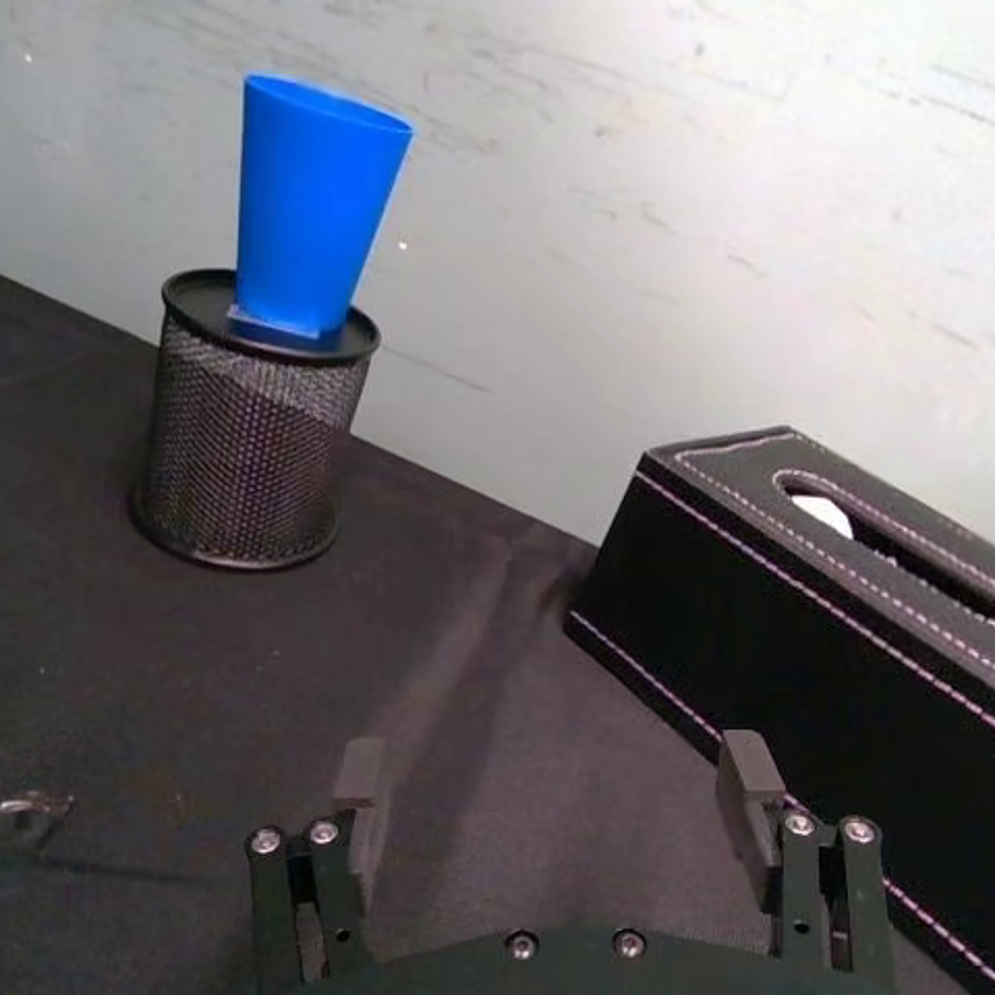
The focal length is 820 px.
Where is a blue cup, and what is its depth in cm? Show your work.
Position in the image: (322, 154)
Edge pixels: (241, 205), (382, 212)
Span in the image = √((382 − 241)² + (212 − 205)²) = 141 px
True span ≈ 5.2 cm
Depth = focal length × true span / span in the image = 820 × 5.2 / 141 = 30.2 cm
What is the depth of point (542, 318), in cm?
67.2
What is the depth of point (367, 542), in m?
0.381
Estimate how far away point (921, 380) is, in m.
0.591
